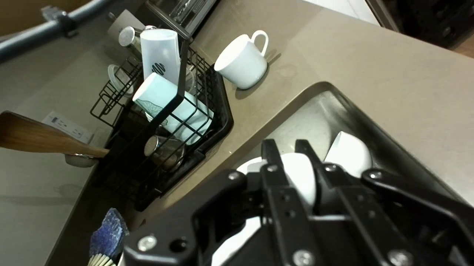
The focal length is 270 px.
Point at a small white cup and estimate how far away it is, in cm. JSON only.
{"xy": [241, 65], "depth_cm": 49.7}
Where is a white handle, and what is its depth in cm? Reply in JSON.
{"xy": [259, 32], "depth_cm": 51.2}
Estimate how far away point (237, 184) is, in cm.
11.5
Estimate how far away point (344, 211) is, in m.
0.094
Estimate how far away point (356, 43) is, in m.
0.383
